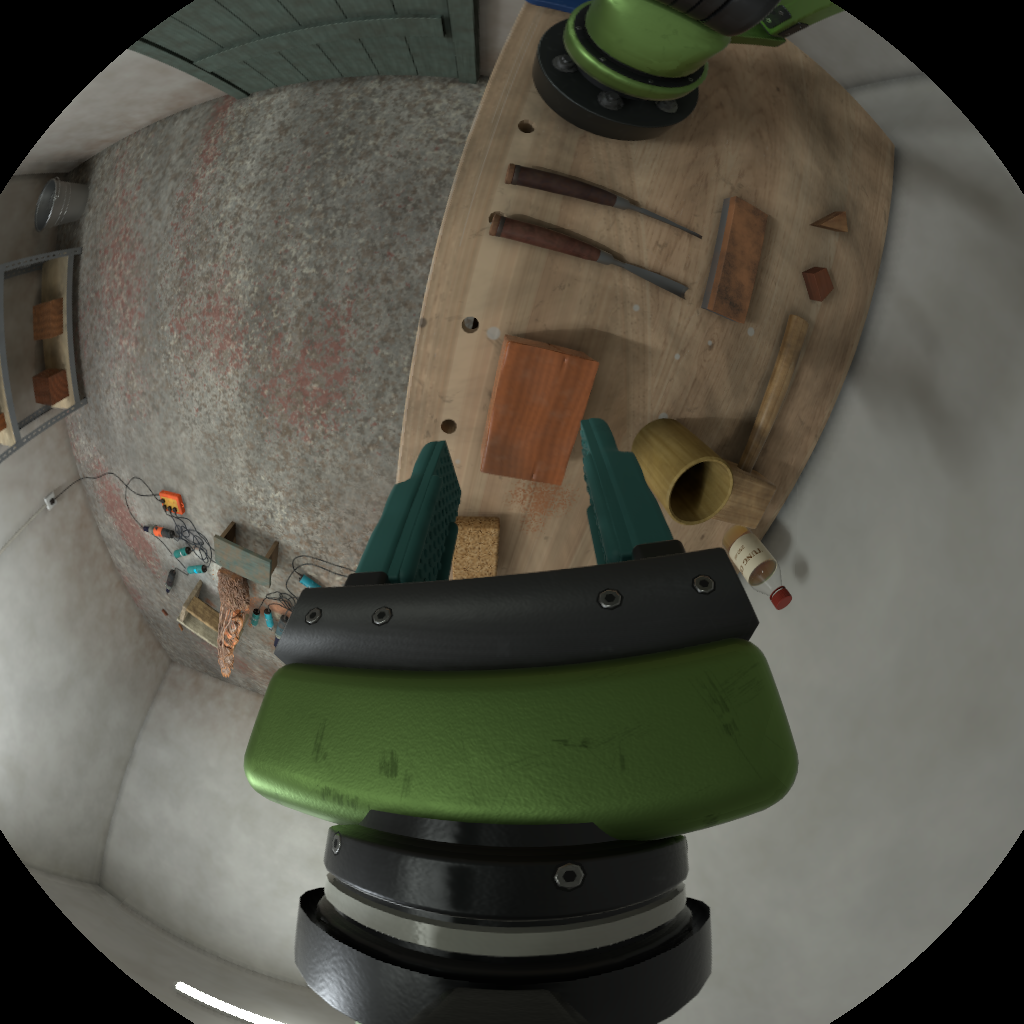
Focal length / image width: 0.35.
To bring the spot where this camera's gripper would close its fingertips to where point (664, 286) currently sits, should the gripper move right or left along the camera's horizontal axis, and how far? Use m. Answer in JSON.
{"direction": "right", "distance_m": 0.165}

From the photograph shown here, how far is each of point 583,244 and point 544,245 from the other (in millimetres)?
39

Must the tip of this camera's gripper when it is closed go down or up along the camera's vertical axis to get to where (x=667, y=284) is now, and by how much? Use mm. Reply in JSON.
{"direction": "up", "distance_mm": 228}

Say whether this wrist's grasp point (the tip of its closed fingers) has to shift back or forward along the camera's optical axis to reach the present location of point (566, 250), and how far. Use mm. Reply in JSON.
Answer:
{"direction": "forward", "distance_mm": 139}

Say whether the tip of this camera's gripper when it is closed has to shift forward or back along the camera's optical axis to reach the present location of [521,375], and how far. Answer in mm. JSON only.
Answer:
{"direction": "forward", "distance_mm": 172}

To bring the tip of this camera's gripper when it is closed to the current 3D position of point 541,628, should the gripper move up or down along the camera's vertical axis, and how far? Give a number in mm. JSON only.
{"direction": "down", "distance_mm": 42}

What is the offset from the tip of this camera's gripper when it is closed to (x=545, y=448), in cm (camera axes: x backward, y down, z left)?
(-21.6, -4.2, -3.2)

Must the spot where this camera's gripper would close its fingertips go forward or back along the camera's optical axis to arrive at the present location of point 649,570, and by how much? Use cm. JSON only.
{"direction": "back", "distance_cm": 8.8}

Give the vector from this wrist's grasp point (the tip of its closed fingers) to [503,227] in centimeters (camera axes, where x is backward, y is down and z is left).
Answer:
(-11.8, -24.6, 1.0)

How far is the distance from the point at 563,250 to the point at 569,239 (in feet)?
0.044

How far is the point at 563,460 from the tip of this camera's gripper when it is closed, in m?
0.234

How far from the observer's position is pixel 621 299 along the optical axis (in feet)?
1.099

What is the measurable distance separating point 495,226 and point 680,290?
0.700 feet

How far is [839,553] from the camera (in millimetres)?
385

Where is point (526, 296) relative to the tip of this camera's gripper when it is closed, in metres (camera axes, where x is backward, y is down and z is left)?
(-0.180, -0.201, -0.013)

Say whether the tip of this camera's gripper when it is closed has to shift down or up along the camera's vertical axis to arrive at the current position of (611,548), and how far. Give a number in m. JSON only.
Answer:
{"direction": "down", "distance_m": 0.032}

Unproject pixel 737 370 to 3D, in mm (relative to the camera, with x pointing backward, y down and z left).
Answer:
(-381, -182, -291)

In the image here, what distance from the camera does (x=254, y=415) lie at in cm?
119.7

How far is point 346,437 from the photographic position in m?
1.300

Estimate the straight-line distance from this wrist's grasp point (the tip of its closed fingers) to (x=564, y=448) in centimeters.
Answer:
22.8
